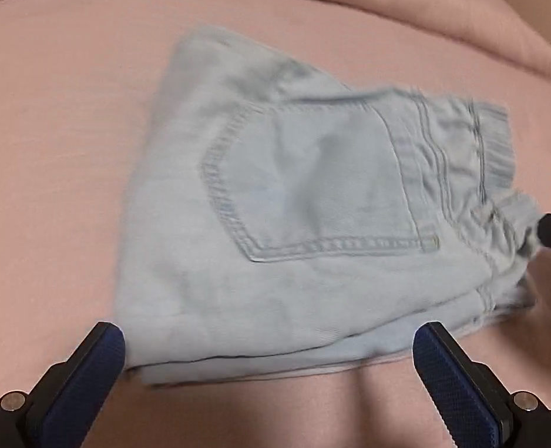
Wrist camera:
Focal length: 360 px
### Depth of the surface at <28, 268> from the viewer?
Around 113 mm.

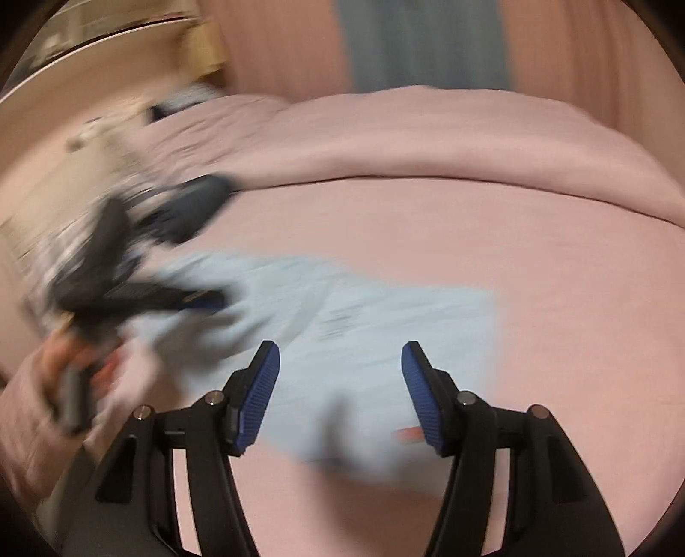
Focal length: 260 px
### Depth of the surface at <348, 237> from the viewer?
Around 389 mm.

